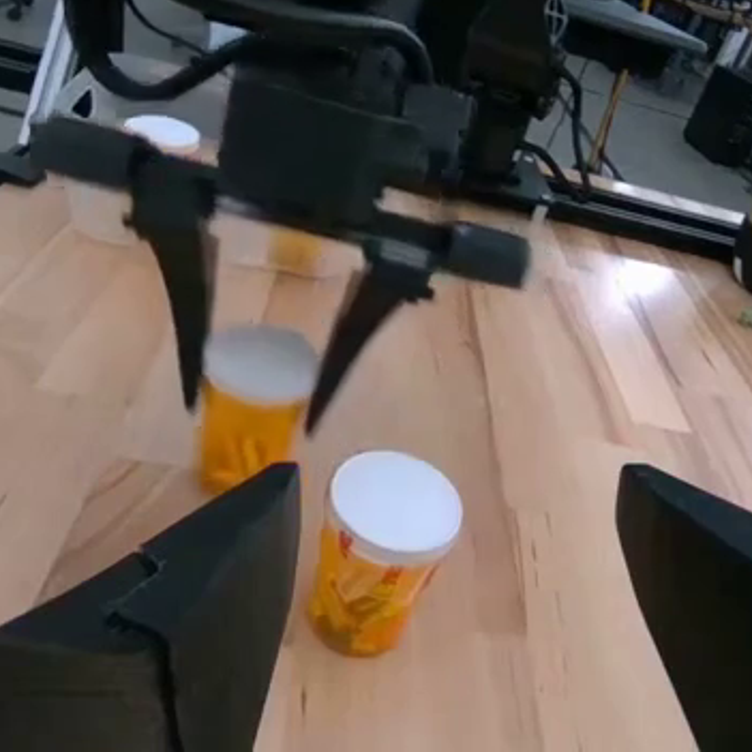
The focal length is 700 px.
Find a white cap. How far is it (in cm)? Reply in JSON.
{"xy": [395, 498], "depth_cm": 23.3}
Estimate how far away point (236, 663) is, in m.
0.08
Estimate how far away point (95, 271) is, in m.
0.42
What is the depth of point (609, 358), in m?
0.48
